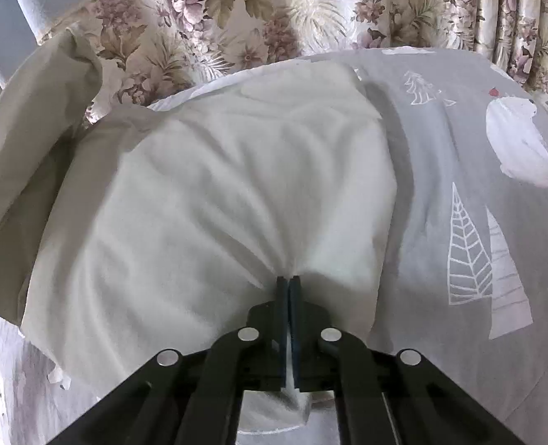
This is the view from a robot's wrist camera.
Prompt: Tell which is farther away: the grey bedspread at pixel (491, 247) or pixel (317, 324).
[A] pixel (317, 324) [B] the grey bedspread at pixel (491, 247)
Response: B

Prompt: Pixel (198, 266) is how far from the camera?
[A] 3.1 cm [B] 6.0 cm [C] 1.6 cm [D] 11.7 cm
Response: D

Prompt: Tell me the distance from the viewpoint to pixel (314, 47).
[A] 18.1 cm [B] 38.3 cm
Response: B

